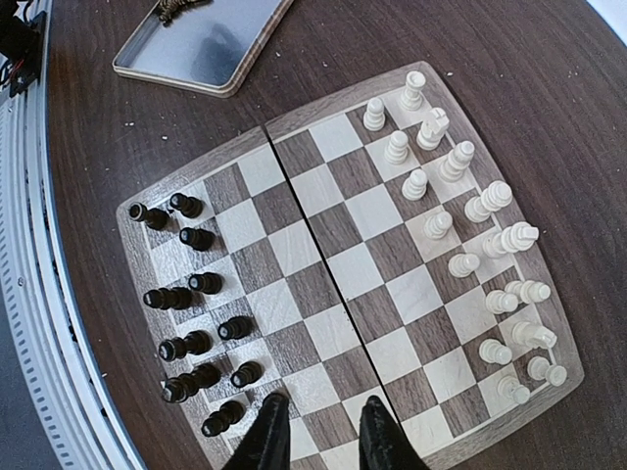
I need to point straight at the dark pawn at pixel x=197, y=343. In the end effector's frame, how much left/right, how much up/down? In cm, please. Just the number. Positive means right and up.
-8.3, -6.2
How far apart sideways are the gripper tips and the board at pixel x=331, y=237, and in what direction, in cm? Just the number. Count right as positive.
0.6
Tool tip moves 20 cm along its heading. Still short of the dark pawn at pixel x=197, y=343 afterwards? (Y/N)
N.
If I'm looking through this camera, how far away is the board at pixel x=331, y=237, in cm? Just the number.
21.9
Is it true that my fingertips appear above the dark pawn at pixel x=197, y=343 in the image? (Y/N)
N.
